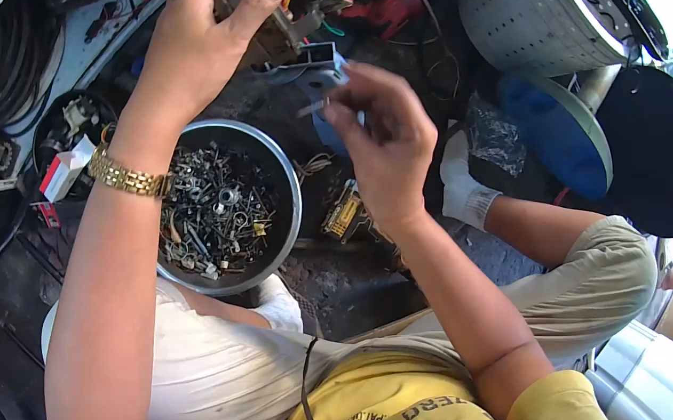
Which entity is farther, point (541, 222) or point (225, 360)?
point (541, 222)

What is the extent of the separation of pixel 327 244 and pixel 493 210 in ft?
1.060

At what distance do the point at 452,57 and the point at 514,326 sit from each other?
0.554 meters

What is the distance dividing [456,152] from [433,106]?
0.440 feet

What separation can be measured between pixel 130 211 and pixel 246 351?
210 millimetres

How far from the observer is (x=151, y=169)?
163 mm

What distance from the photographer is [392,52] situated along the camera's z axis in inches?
24.32

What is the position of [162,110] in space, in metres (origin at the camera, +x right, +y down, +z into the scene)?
(-0.092, -0.057, 0.157)

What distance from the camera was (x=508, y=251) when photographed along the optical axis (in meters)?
0.734

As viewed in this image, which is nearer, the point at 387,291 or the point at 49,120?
the point at 49,120

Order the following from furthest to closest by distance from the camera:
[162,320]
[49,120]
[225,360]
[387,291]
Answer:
[387,291], [49,120], [225,360], [162,320]

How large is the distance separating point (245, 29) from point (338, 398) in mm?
334

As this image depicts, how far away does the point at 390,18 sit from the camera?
0.563 meters

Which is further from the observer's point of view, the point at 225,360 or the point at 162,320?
the point at 225,360

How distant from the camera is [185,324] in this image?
253mm

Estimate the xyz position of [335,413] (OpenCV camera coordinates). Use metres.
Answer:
(0.009, 0.201, 0.285)

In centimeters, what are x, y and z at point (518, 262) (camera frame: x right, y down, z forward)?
(47.0, 11.8, 74.0)

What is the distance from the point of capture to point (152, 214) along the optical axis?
0.173 metres

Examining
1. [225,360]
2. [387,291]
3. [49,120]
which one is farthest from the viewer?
[387,291]

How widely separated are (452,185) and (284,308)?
36.6 centimetres

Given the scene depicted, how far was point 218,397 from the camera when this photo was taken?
0.264 m

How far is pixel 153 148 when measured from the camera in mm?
159

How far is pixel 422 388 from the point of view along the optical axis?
29.4 cm
